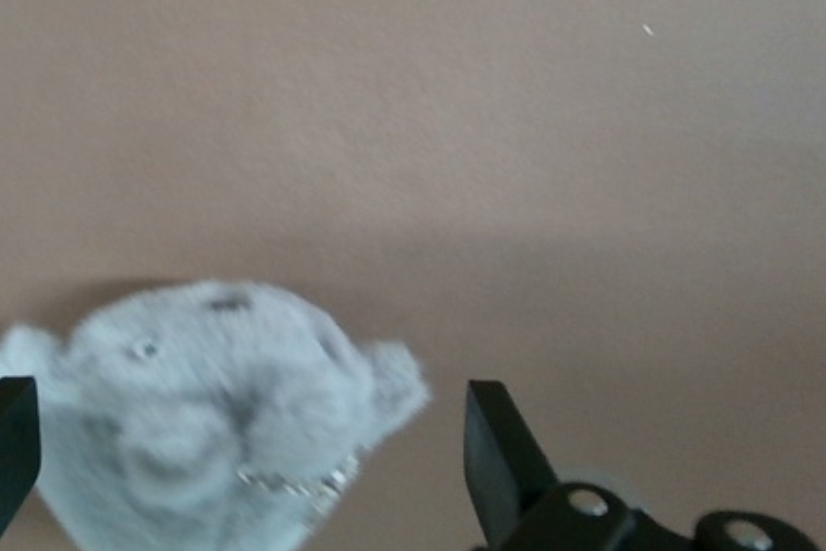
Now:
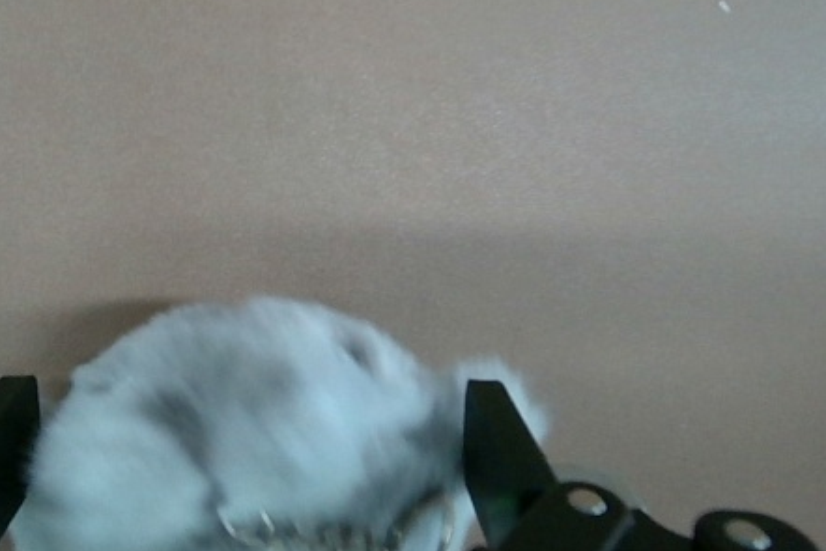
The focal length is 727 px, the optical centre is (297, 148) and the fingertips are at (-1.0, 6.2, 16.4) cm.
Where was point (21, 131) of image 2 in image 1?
[28, 115]
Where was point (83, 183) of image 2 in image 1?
[85, 158]
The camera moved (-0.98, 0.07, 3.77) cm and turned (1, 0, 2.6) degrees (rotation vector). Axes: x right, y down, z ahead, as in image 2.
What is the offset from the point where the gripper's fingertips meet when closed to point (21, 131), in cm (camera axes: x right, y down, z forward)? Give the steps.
Match in image 1: (28, 115)
Lens distortion: small
Corrected for the turn = (28, 115) rotated by (-1, 0, -2.6) degrees = (27, 140)
Disparity in y = 140 − 131 = 9 px, too small to triangulate
Depth by eye ≈ 17.6 cm
Right of the camera = (x − centre x) × depth / focal length = (21 − 297) × 17.6 / 727 = -6.7 cm
Down from the camera = (y − centre y) × depth / focal length = (131 − 148) × 17.6 / 727 = -0.4 cm
Offset = (right, down, depth) − fingertips = (-6.7, -0.4, 17.6) − (-1.0, 6.2, 16.4) = (-5.7, -6.6, 1.2) cm
Between the fingers? no
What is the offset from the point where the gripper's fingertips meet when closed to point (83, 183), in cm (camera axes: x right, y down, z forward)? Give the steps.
Match in image 1: (85, 158)
Lens distortion: small
Corrected for the turn = (85, 158) rotated by (-1, 0, -2.6) degrees = (86, 180)
Disparity in x = 86 − 83 = 3 px, too small to triangulate
Depth by eye ≈ 17.9 cm
Right of the camera = (x − centre x) × depth / focal length = (83 − 297) × 17.9 / 727 = -5.3 cm
Down from the camera = (y − centre y) × depth / focal length = (183 − 148) × 17.9 / 727 = 0.9 cm
Offset = (right, down, depth) − fingertips = (-5.3, 0.9, 17.9) − (-1.0, 6.2, 16.4) = (-4.3, -5.3, 1.5) cm
Between the fingers? no
